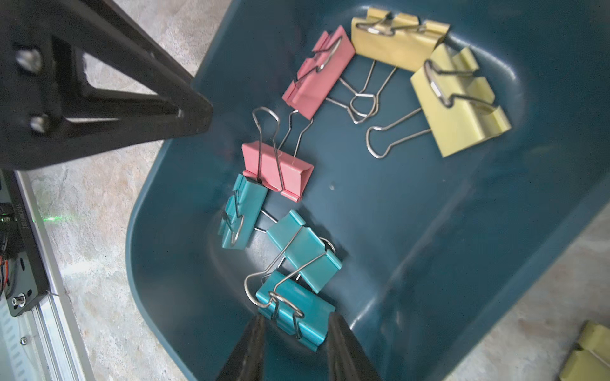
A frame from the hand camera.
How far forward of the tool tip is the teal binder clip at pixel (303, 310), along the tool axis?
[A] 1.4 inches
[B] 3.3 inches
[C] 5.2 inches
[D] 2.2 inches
A
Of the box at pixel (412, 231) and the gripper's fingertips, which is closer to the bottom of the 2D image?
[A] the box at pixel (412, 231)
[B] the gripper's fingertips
B
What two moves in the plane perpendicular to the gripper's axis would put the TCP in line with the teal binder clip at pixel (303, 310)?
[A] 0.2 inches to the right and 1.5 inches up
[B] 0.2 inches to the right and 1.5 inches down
B
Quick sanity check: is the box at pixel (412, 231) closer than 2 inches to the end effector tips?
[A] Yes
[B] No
B
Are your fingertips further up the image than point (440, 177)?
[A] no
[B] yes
A
